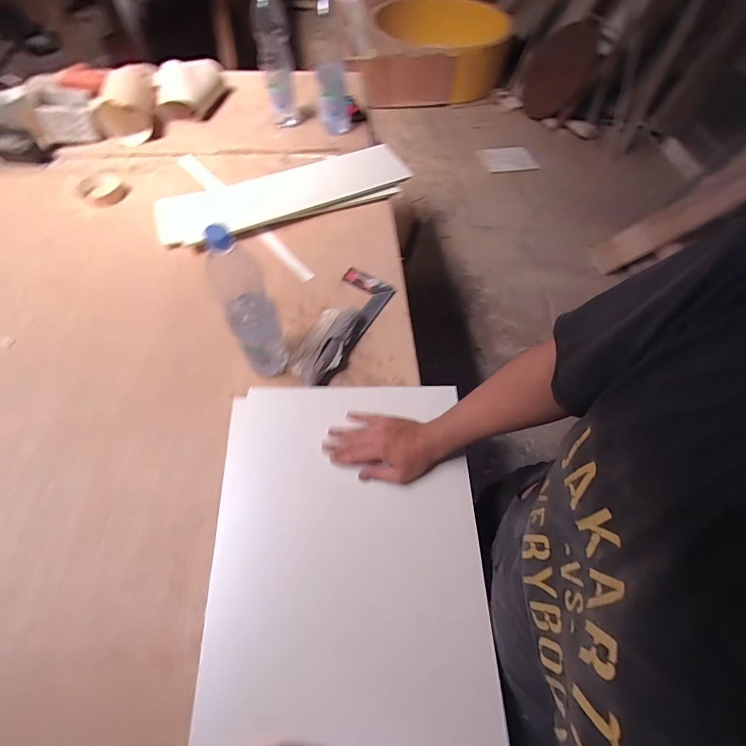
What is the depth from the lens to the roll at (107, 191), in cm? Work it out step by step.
Edge pixels: (81, 197), (127, 184)
Actual span parallel to the image plane ≈ 12.7 cm
Apparent span = √((127 − 81)² + (197 − 184)²) = 48 px
Focal length ≈ 370 px
Depth = focal length × actual span ÷ apparent span = 370 × 12.7 ÷ 48 = 97.9 cm
